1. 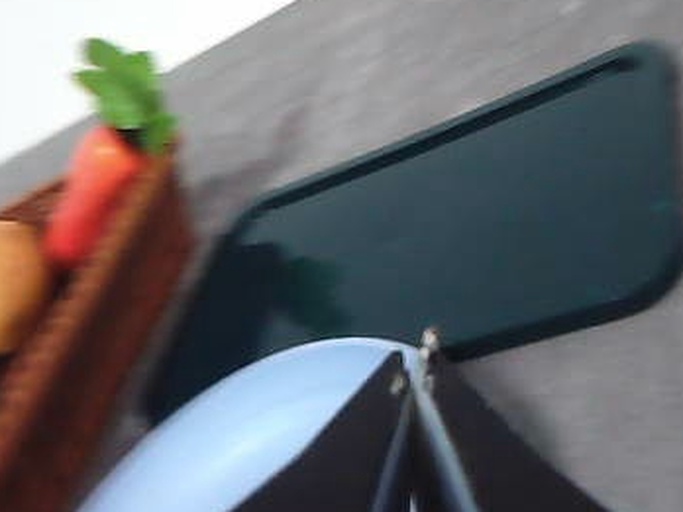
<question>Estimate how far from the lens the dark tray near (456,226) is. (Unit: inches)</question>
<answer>15.1</answer>
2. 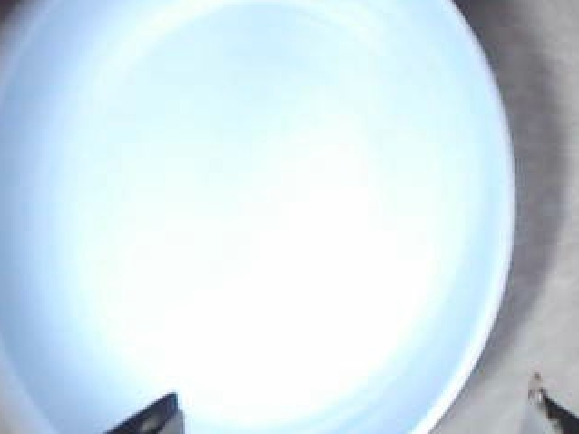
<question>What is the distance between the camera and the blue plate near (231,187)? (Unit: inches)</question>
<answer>11.3</answer>
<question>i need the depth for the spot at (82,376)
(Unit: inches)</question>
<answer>11.7</answer>
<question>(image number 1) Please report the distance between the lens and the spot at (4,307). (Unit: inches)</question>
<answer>19.7</answer>
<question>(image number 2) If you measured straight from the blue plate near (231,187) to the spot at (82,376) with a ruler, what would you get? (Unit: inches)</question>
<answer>3.4</answer>
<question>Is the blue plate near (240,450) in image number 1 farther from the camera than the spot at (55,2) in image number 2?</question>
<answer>yes</answer>
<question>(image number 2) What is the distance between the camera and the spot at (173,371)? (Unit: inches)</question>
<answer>11.5</answer>
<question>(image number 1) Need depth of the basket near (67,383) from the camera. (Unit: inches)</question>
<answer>15.9</answer>
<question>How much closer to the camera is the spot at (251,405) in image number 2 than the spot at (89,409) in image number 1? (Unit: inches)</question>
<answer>5.7</answer>
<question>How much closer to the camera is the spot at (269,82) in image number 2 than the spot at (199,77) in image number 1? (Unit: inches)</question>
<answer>20.6</answer>
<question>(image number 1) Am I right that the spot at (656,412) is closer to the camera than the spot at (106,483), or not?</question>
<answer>yes</answer>
